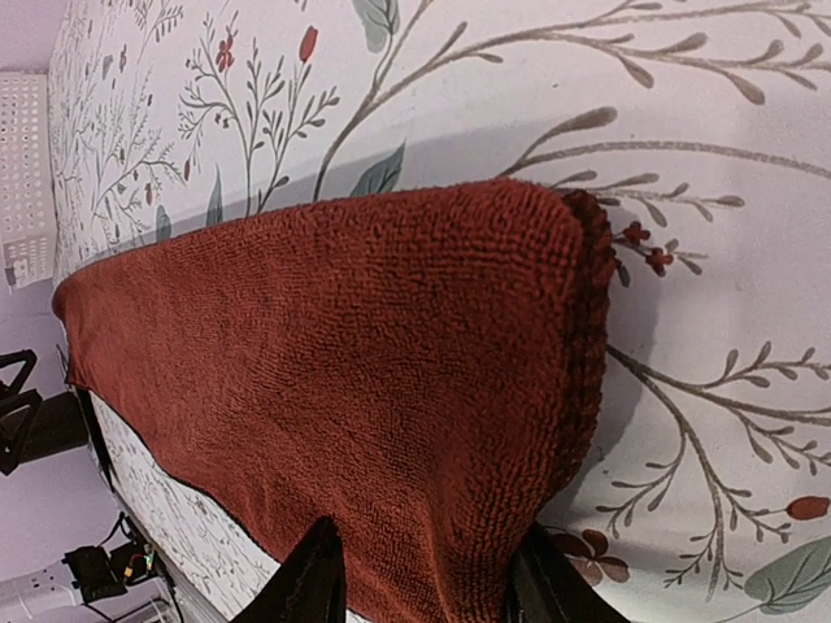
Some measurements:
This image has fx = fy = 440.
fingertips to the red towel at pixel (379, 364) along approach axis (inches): 0.9
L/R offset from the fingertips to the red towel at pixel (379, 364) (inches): 0.4 to the left
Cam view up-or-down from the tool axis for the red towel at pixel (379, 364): up
